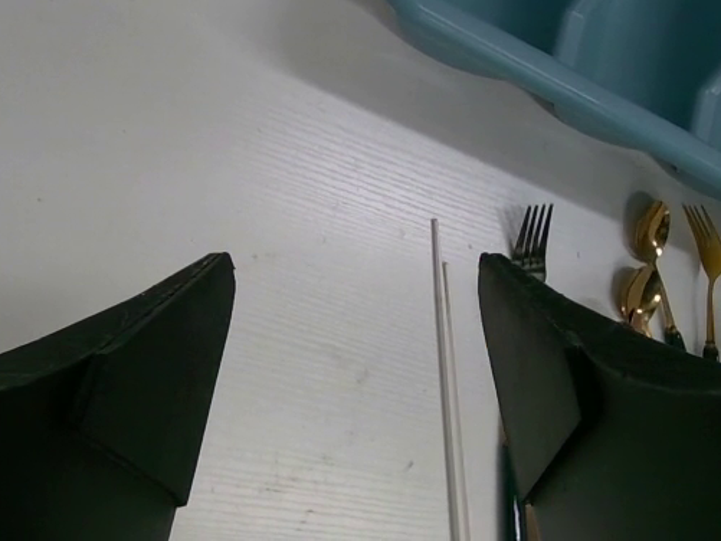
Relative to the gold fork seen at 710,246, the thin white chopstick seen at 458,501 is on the left in the image.
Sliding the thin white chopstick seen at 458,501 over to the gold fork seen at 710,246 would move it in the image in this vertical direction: up.
